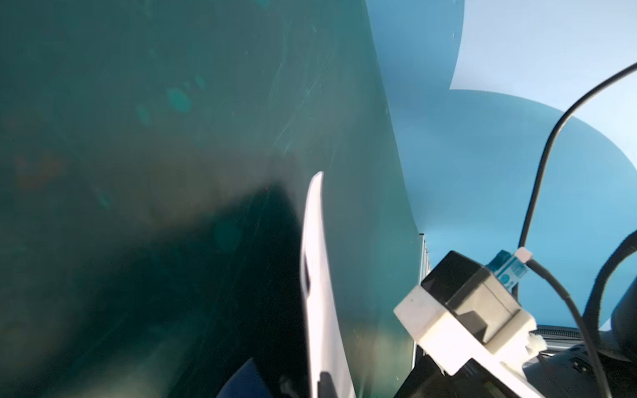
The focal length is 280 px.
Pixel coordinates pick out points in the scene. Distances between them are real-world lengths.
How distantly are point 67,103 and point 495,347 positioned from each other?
0.178 m

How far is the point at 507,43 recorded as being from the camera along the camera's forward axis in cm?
33.7

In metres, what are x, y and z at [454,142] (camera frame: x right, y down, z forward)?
(0.198, -0.075, 0.417)

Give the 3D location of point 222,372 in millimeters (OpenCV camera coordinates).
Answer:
(-34, 58, 94)

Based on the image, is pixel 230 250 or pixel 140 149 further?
pixel 230 250

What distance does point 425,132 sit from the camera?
0.416 m

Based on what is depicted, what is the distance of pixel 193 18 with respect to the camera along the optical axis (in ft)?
0.334

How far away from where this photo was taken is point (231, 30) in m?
0.118

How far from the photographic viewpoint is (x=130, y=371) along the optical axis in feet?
0.225

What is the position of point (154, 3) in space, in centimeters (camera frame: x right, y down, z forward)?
(-5.0, -5.5, 8.8)

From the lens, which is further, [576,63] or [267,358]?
[576,63]

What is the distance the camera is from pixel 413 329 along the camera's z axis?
0.140m

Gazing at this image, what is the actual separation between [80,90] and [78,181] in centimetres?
2.1

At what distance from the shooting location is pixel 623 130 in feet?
1.176

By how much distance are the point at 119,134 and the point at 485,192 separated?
497mm

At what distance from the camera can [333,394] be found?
78 millimetres

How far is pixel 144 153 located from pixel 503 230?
0.558 meters

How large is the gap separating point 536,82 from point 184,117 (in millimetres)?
415

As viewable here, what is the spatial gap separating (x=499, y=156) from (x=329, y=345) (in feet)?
1.267

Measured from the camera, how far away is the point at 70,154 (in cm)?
6.4

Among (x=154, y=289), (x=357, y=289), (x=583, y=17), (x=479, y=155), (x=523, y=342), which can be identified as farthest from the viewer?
(x=479, y=155)

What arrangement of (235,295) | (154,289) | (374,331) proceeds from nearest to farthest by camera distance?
(154,289), (235,295), (374,331)
